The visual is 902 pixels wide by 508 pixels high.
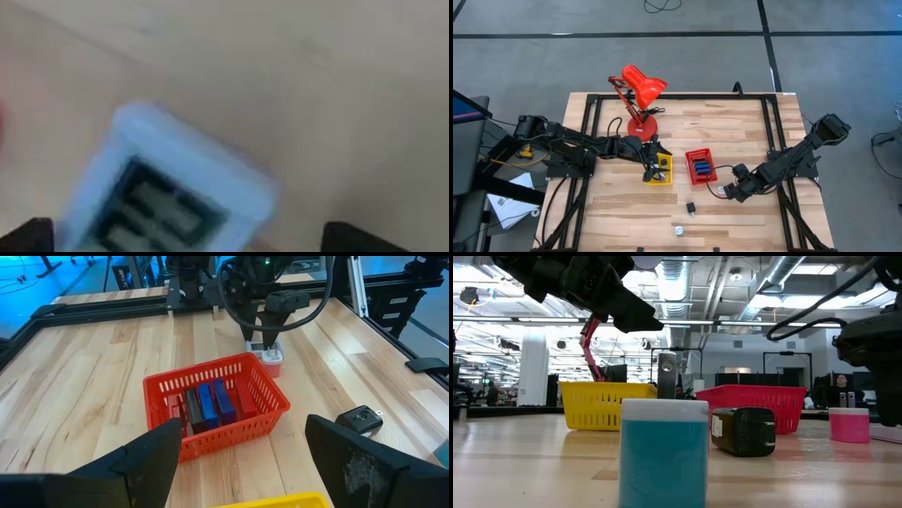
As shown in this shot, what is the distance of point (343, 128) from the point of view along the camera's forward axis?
112mm

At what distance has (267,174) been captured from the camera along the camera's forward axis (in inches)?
4.50

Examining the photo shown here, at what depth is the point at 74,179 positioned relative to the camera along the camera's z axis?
0.392 ft

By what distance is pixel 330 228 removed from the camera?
4.23 inches

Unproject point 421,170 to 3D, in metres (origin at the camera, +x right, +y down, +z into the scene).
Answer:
(0.038, 0.009, 0.113)

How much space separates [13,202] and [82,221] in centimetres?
2.9

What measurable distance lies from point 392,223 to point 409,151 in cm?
1.5

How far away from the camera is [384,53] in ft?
0.358

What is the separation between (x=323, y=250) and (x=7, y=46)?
81 millimetres

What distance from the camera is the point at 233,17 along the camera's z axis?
0.110 metres

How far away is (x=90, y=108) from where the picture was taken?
0.381 ft

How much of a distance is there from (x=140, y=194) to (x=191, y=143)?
14 mm

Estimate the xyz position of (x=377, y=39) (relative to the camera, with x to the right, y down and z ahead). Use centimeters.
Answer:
(2.9, -1.6, 10.9)

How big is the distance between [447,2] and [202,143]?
5.2 centimetres

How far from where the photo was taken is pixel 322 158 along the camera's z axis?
114 mm

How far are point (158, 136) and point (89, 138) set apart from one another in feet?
0.083

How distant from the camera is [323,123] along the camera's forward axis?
0.369 ft

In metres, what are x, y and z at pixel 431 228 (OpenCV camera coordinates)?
(0.041, 0.021, 0.115)
